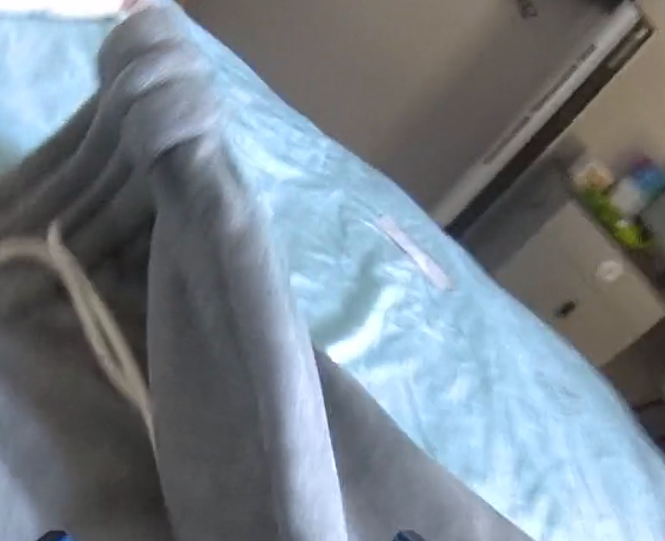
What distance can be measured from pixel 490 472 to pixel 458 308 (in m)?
0.157

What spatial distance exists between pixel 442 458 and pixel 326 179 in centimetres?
25.9

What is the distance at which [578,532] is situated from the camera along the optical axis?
1.372 ft

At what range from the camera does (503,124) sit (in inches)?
69.99

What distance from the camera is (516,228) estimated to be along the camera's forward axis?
1545 mm

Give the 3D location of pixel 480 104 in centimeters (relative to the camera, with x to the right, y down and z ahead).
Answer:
(42.7, -48.2, 178.0)

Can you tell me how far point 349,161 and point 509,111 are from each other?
1.308 m

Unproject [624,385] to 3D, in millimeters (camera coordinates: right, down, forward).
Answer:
(835, 286, 1678)

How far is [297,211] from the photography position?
0.482m

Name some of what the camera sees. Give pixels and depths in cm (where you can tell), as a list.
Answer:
- pale drawstring (82, 292): 24.6 cm
- elastic waistband (160, 77)

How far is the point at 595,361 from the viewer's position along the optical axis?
5.102ft

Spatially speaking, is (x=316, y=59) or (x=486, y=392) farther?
(x=316, y=59)

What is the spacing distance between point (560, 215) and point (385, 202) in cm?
99.1

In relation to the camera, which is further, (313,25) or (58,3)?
(313,25)

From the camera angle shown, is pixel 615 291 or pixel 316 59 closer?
pixel 615 291

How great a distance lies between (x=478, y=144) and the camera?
1.815 meters

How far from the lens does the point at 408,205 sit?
0.609 metres

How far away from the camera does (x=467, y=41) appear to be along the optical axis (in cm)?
173.0
